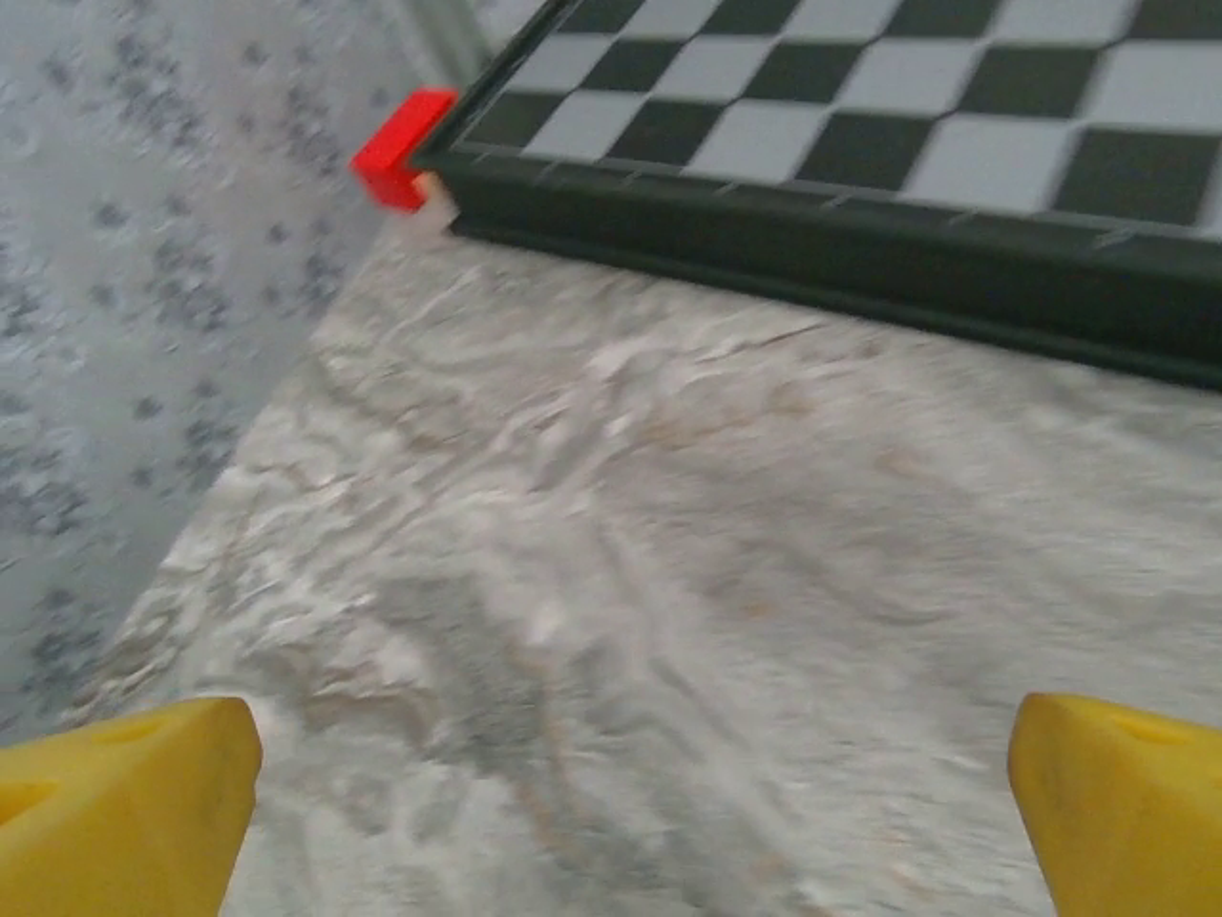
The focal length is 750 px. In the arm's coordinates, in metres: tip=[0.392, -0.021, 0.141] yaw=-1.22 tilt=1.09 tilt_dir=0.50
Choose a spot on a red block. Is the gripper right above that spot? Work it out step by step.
Red block: pixel (405, 151)
Spot straight below the gripper: (758, 871)
Error right in the picture ≈ -0.137 m
Error up in the picture ≈ 0.313 m
Picture right, in the arm's axes = (cos(yaw), sin(yaw)) = (cos(-1.22), sin(-1.22)) = (0.344, -0.939)
Picture up, in the arm's axes = (-sin(yaw), cos(yaw)) = (0.939, 0.344)
Move = error right × picture right + error up × picture up = -0.137 × (0.344, -0.939) + 0.313 × (0.939, 0.344) = (0.247, 0.236) m
New position = tip + move = (0.392, -0.021) + (0.247, 0.236) = (0.639, 0.215) m
Length of the move = √(0.247² + 0.236²) = 0.342 m
Lined up (within 0.02 m)? 0.342 ≥ 0.02, so no
